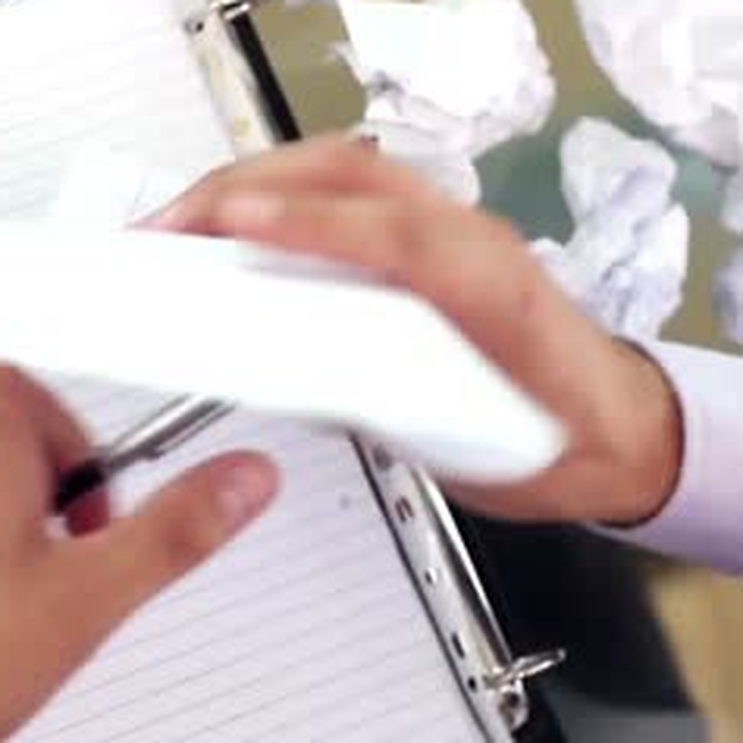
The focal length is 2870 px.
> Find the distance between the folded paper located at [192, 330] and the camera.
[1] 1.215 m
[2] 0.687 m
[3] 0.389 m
[2] 0.687 m
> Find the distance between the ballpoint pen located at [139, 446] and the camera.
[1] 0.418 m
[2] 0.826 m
[2] 0.826 m
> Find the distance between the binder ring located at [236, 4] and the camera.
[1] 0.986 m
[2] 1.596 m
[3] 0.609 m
[1] 0.986 m
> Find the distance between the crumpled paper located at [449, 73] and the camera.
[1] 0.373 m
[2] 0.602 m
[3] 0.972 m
[3] 0.972 m
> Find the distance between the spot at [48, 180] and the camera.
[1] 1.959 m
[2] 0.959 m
[2] 0.959 m
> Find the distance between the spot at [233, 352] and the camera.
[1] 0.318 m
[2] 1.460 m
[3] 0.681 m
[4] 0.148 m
[3] 0.681 m
